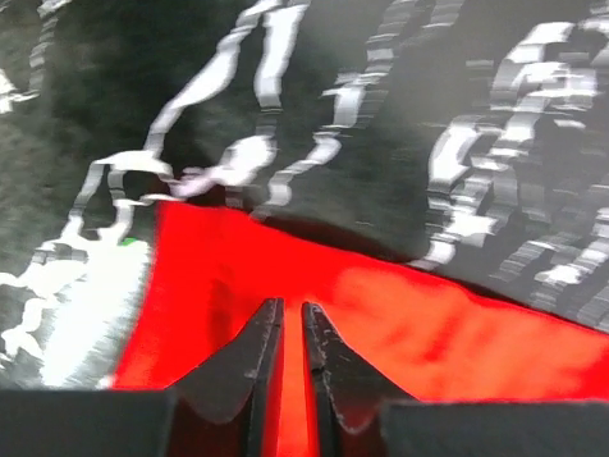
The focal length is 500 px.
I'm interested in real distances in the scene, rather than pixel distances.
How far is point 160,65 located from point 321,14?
0.181ft

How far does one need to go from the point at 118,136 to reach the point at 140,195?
0.066 ft

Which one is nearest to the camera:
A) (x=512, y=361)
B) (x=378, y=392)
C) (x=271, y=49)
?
(x=378, y=392)

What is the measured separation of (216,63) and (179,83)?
0.013m

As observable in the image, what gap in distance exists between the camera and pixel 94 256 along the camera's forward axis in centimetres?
16.3

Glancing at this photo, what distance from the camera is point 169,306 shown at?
17.7cm

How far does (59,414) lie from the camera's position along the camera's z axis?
3.2 centimetres

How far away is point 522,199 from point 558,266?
0.059m

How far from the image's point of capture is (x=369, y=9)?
171 millimetres

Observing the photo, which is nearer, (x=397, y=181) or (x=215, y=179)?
(x=215, y=179)

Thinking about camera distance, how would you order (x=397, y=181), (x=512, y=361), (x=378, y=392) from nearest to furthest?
(x=378, y=392) → (x=397, y=181) → (x=512, y=361)

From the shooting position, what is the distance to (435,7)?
0.181m

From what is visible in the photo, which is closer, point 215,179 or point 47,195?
point 47,195

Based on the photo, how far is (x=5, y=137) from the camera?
0.140 metres

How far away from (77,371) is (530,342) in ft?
0.704

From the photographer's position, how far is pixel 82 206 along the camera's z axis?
0.156 metres

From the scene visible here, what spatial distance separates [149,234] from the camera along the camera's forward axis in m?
0.168

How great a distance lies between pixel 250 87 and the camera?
0.537ft

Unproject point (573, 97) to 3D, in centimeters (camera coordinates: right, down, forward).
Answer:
(12.1, -5.9, 22.6)

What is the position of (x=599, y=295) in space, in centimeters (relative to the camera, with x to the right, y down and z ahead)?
(17.7, 4.0, 29.7)

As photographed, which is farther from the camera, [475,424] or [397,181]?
[397,181]

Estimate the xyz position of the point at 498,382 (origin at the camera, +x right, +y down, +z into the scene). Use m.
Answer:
(0.096, 0.076, 0.245)

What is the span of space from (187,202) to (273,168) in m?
0.032
